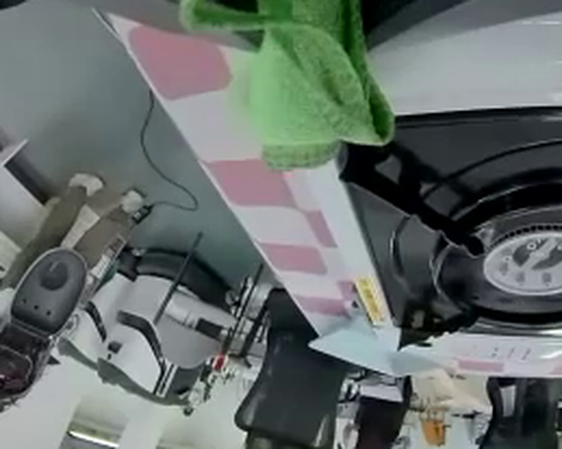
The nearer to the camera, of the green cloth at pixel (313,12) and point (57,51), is the green cloth at pixel (313,12).
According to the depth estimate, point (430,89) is 107 mm from the camera.
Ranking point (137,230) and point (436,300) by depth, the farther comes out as point (137,230).
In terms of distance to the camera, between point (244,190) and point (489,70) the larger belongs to point (244,190).
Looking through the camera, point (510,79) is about 92 mm away.
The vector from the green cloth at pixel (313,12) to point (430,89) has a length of 64 mm.
